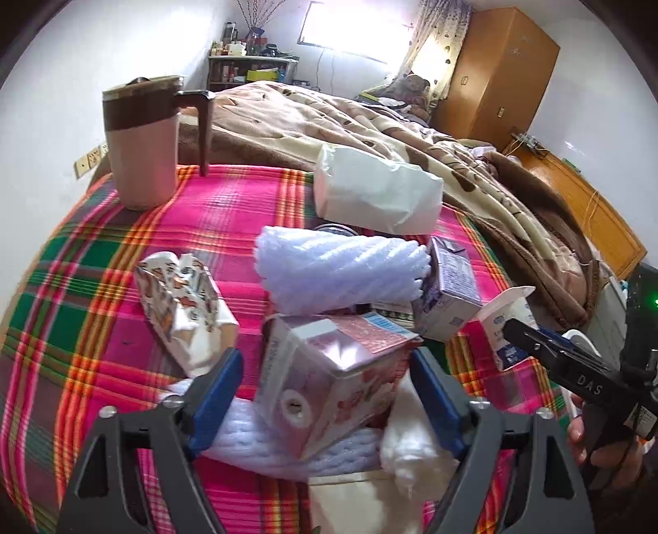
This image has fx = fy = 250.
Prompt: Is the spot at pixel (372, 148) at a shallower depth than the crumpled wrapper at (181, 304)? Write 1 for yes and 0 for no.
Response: 0

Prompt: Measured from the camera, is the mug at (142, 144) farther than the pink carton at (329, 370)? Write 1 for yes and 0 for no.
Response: 1

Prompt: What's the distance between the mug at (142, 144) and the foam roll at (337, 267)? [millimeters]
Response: Around 214 mm.

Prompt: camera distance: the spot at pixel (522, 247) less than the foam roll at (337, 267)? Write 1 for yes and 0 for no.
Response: 0

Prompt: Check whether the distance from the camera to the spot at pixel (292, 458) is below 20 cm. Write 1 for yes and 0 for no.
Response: 1

